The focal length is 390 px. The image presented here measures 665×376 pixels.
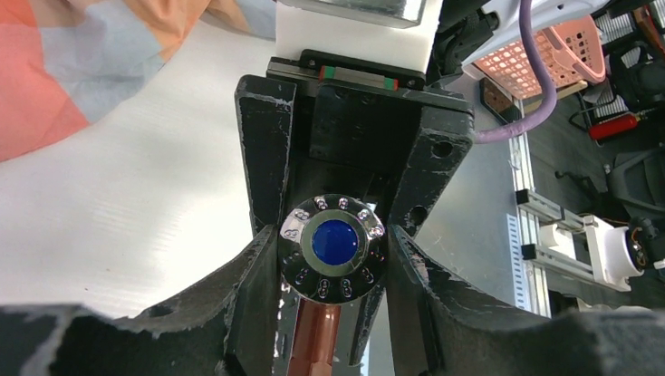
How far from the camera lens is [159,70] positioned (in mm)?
391

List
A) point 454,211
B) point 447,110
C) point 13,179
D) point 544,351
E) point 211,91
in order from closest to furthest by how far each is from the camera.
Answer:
point 544,351
point 447,110
point 13,179
point 211,91
point 454,211

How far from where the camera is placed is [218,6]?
0.43 m

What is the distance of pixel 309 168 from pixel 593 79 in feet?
2.74

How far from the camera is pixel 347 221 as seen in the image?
133mm

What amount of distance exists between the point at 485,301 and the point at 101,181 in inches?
14.00

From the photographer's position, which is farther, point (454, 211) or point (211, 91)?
point (454, 211)

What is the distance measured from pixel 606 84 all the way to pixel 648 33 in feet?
2.70

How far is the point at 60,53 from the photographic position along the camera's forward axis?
33.4 centimetres

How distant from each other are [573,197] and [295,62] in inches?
130.13

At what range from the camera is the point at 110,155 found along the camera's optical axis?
0.35 m

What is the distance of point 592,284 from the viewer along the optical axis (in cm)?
86.1

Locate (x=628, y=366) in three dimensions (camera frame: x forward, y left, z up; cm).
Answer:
(3.2, -2.5, -1.5)

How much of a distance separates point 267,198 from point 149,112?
281mm

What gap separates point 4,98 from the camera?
0.30m

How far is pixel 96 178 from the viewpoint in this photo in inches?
13.52

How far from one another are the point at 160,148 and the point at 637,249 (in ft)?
3.23

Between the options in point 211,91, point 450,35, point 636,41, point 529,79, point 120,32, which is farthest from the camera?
point 636,41

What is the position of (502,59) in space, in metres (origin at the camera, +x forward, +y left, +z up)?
(0.775, -0.342, 0.259)

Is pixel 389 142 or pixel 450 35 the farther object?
pixel 450 35

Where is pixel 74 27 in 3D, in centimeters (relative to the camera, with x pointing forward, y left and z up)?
(33.7, 22.3, 13.9)

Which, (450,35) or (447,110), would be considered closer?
(447,110)

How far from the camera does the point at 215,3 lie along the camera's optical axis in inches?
16.85
